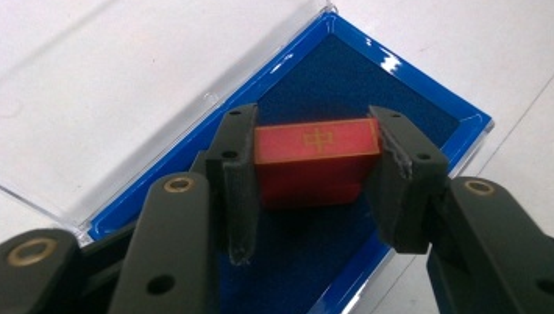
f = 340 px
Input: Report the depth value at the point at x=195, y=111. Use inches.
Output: about 6.0 inches
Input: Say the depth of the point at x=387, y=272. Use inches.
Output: about 4.8 inches
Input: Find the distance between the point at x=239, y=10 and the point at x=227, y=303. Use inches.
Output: about 5.5 inches
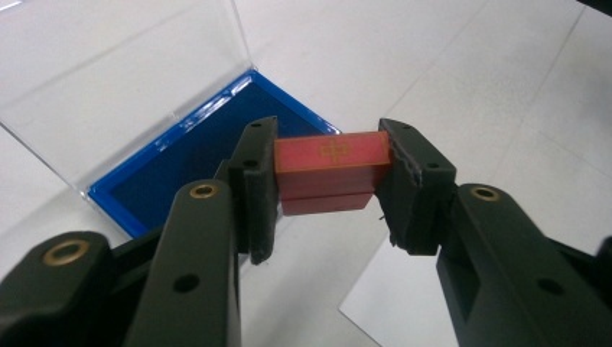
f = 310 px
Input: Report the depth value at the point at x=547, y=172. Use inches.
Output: about 9.6 inches
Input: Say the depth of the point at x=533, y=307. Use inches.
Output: about 1.9 inches
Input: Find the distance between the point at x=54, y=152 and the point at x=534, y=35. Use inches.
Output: about 17.6 inches
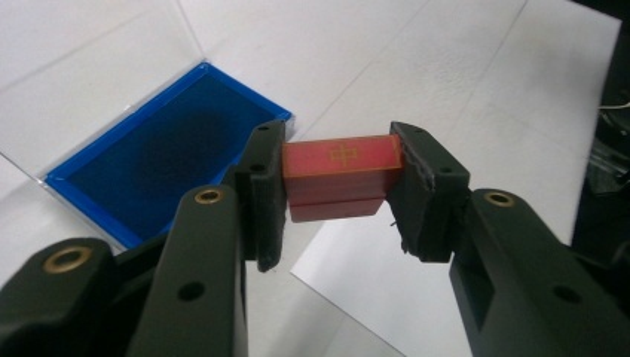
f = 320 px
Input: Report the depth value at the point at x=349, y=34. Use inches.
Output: about 12.3 inches
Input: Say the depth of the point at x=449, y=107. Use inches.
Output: about 11.0 inches
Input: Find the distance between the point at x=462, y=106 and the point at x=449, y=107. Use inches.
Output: about 0.6 inches
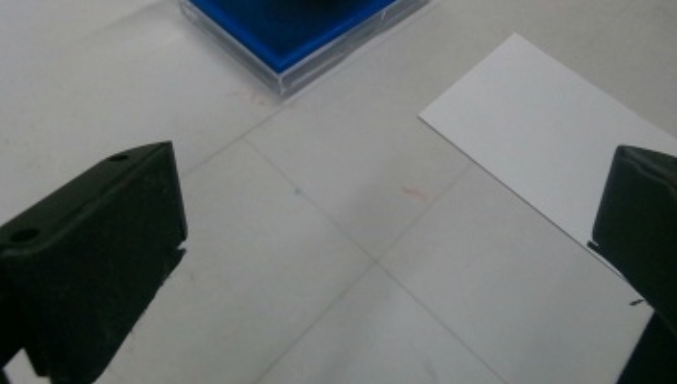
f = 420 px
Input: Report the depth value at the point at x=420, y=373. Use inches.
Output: about 6.4 inches
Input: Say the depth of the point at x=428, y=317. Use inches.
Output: about 6.8 inches
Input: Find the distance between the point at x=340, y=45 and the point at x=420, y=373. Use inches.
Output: about 7.0 inches
